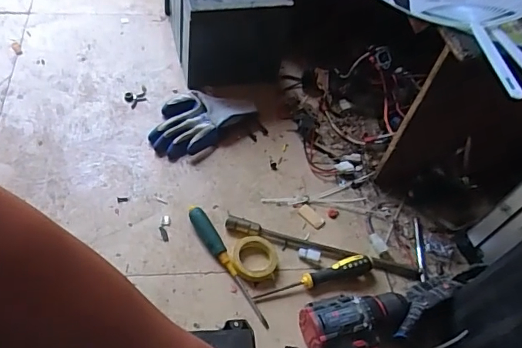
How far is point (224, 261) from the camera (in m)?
0.631
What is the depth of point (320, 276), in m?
0.621
